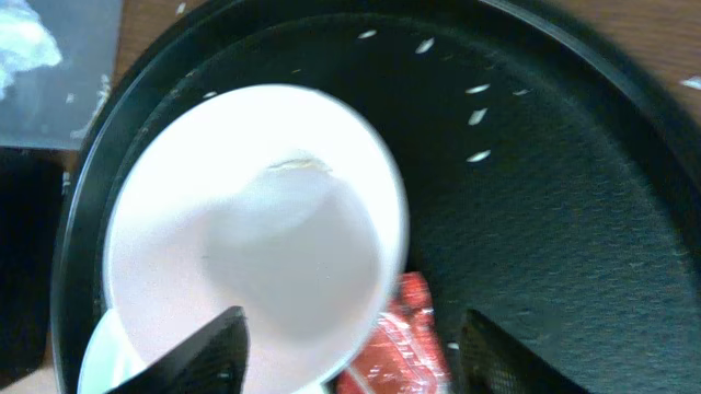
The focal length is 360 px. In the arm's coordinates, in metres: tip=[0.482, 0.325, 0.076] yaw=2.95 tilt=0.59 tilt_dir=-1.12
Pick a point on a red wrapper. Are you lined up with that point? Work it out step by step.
Red wrapper: pixel (398, 366)
Going straight down, the gripper lands at: (407, 278)
Offset right in the image: about -0.003 m
Offset up in the image: about -0.038 m
Image right, in the arm's axes = (cos(yaw), sin(yaw)) = (cos(2.95), sin(2.95)) = (-0.982, 0.190)
Image up, in the arm's axes = (-sin(yaw), cos(yaw)) = (-0.190, -0.982)
Move = offset right * image right + offset up * image up = -0.003 * (-0.982, 0.190) + (-0.038) * (-0.190, -0.982) = (0.010, 0.037) m
Target = tip + move = (0.482, 0.325) + (0.010, 0.037) = (0.492, 0.362) m
Distance to move = sqrt(0.010^2 + 0.037^2) = 0.038 m
Lined up (within 0.02 m)? 0.038 >= 0.02, so no
